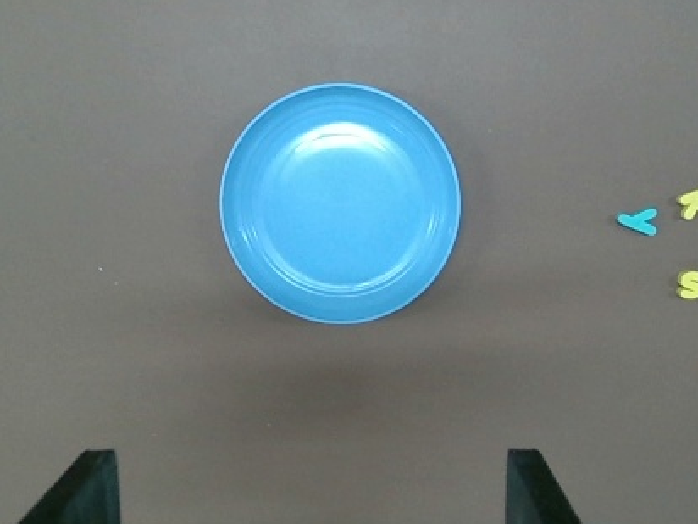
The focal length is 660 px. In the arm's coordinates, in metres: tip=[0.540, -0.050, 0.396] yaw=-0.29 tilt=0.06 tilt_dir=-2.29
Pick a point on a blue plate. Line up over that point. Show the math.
Blue plate: pixel (341, 187)
Going straight down, the gripper lands at: (355, 224)
Gap right in the image: about -0.012 m
Gap up in the image: about 0.032 m
Image right, in the arm's axes = (cos(yaw), sin(yaw)) = (cos(-0.29), sin(-0.29)) = (0.958, -0.286)
Image up, in the arm's axes = (-sin(yaw), cos(yaw)) = (0.286, 0.958)
Move = gap right * image right + gap up * image up = -0.012 * (0.958, -0.286) + 0.032 * (0.286, 0.958) = (-0.002, 0.034) m
New position = tip + move = (0.540, -0.050) + (-0.002, 0.034) = (0.538, -0.016) m
Length of the move = sqrt((-0.002)^2 + 0.034^2) = 0.034 m
Lined up before moving (within 0.02 m)? 0.034 >= 0.02, so no
